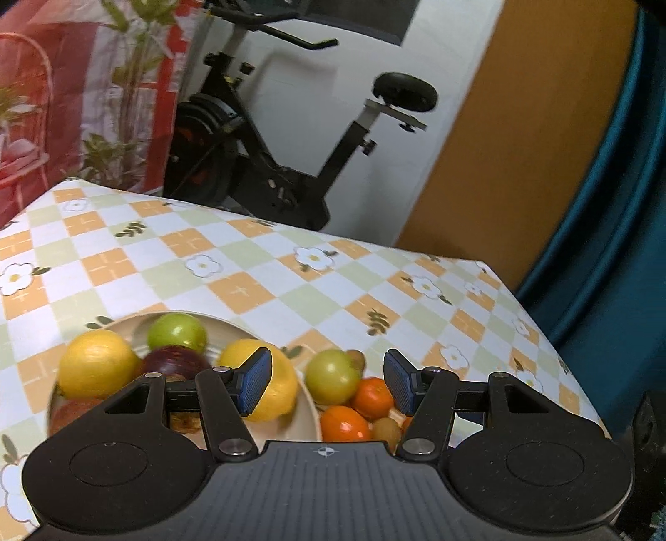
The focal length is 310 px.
Operator: Need depth of the point at (405, 175) from the camera. Roughly is fine. Write numbers in words.
Robot: One thousand one hundred ninety-seven millimetres.
Operator: How far is the point at (418, 345) away from the point at (200, 265)? Roughly is fine. Write numbers in words.
Robot: Two hundred seventy-two millimetres.
Operator: Work out how far the point at (580, 309) is from the camera's viewpoint. Roughly is fine. Write numbers in words.
Robot: Four hundred ninety-eight millimetres.
Operator: What's the depth to the point at (296, 60)? Roughly is fine. Write numbers in words.
Robot: One thousand sixty-four millimetres.
Operator: What depth would a depth sensor at the camera report for the point at (200, 265)? Roughly is fine. Write numbers in words.
Robot: Three hundred forty millimetres.
Operator: The point at (418, 345) is how far from the camera? Roughly is fine. Write numbers in words.
Robot: Three hundred fifty-three millimetres.
